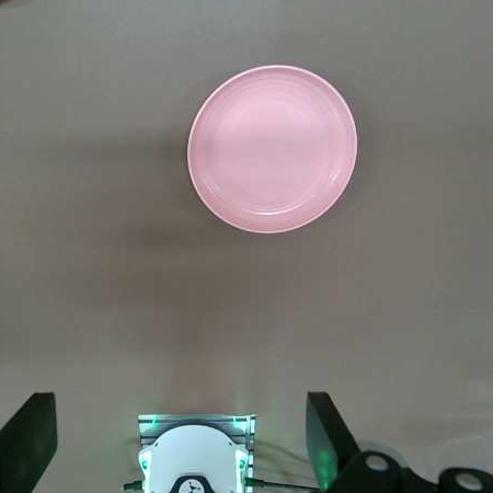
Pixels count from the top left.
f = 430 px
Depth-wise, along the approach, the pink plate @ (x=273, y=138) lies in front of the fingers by 36.1 cm.
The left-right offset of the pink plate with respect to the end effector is 8.6 cm right.
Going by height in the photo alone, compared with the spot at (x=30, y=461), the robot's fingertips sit higher.
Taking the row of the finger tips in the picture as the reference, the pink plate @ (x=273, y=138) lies above it.
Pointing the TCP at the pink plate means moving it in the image up.
